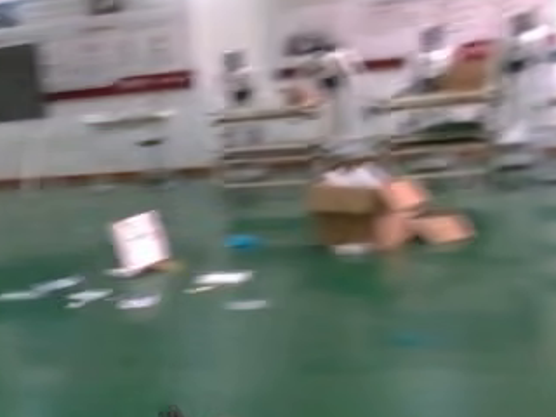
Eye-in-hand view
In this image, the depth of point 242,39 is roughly 23 ft.
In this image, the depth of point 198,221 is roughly 18 ft.
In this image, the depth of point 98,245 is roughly 16 ft.
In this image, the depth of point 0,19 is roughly 23 ft.
